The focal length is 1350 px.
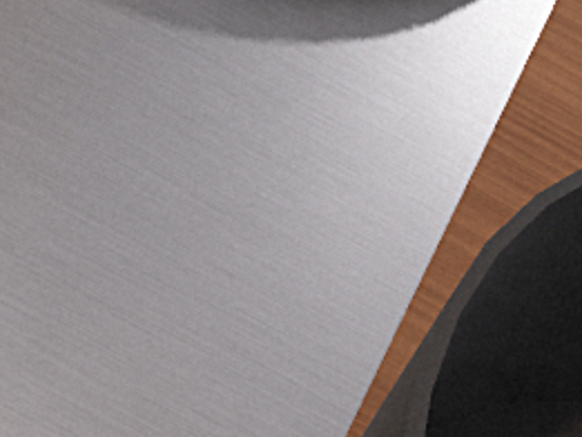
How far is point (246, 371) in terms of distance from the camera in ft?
1.157

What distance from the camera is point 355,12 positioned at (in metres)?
0.438

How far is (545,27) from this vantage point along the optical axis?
0.458 metres

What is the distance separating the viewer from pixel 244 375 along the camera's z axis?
35.2 centimetres
